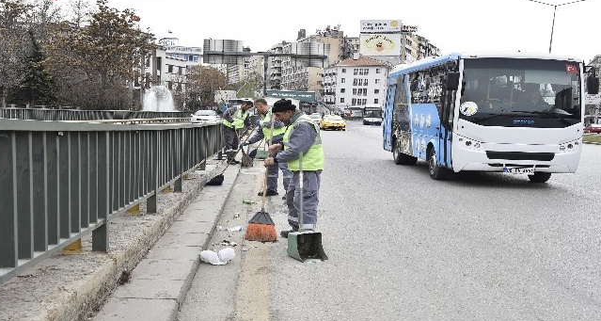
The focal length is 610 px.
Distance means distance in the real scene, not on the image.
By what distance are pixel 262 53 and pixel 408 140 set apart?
1832cm

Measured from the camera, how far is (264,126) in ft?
35.3

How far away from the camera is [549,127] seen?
39.0 ft

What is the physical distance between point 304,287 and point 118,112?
25027 mm

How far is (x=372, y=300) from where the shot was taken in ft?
15.3

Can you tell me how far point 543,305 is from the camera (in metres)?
4.60

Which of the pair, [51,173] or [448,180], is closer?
[51,173]

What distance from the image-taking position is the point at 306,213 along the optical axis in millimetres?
6628

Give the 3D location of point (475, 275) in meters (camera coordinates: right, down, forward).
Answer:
(1.56, 1.03, 5.44)

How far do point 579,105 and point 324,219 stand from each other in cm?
670

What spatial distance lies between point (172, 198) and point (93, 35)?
42686 millimetres

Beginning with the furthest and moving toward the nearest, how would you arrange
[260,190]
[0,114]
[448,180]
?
[0,114] > [448,180] > [260,190]

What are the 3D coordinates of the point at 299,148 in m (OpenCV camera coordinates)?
(-0.01, -0.13, 6.40)

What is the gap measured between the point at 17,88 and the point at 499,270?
159ft

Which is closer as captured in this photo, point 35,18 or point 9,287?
point 9,287

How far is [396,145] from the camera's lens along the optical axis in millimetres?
17388

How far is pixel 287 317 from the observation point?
4.27m

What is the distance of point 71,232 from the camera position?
155 inches

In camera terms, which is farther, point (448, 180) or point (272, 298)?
point (448, 180)

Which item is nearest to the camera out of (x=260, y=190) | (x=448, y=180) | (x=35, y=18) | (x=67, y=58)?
(x=260, y=190)

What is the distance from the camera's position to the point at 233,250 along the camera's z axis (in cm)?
598

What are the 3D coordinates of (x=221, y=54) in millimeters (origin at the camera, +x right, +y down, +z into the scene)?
(-4773, -6421, 36883)

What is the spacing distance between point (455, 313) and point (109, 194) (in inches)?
109
